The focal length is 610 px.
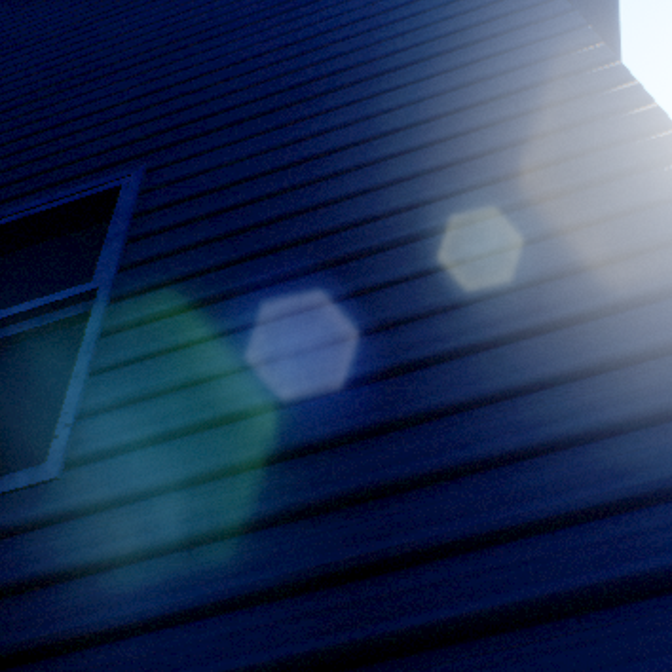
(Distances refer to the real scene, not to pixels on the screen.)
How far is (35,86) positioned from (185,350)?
3.10 m

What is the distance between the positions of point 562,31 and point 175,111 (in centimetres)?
196

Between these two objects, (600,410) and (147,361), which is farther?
(147,361)

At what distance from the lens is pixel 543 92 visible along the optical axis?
7.26 feet

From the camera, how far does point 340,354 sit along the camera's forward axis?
1781 mm

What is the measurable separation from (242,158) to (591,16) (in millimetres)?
2076

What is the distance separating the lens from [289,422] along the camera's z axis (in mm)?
1700

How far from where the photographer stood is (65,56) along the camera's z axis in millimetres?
4362

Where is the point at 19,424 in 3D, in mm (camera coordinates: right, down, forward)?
(-5550, 1512, 11759)

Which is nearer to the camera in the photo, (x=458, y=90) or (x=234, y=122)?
(x=458, y=90)

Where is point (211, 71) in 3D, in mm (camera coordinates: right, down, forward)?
(-674, -1482, 3374)

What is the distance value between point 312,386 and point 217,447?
30 centimetres

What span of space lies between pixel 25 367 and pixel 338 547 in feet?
37.5

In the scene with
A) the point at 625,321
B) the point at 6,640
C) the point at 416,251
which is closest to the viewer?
the point at 625,321

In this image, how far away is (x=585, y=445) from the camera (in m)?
1.35

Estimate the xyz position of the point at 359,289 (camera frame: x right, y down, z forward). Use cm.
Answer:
(8, -15, 191)

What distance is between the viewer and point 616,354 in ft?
4.77

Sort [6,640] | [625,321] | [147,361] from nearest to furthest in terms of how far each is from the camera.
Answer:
[625,321]
[6,640]
[147,361]

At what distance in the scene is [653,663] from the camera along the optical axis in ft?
3.52

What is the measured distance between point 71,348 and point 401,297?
10569 mm

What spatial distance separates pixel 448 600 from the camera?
1272mm

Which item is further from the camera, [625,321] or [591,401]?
[625,321]

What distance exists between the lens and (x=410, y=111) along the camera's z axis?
245 centimetres
